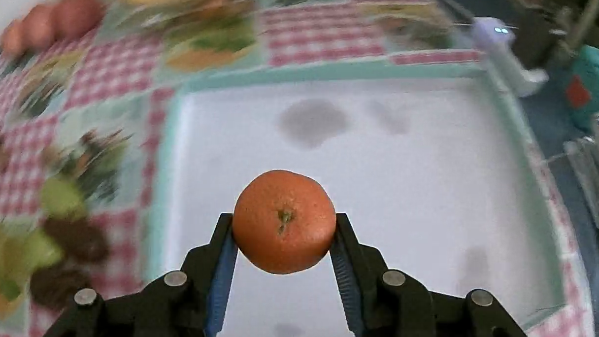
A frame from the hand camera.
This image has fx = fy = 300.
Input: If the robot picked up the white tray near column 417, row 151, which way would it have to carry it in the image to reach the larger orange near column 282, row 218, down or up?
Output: down
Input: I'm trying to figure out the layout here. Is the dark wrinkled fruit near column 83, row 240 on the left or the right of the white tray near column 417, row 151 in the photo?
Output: left
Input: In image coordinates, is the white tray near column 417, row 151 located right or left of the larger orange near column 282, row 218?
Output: right
